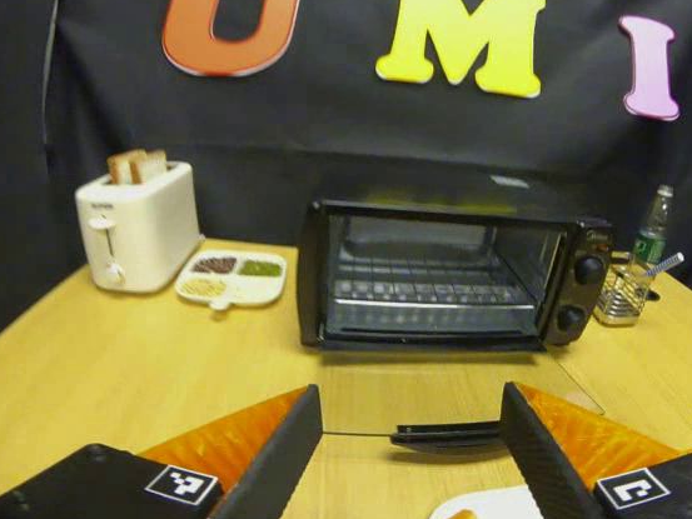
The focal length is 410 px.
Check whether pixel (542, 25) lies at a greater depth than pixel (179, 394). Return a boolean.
True
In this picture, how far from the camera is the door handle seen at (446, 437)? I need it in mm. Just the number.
261
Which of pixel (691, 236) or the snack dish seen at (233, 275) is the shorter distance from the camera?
snack dish seen at (233, 275)
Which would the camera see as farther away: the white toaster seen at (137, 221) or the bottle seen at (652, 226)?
bottle
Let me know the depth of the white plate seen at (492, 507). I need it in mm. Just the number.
230
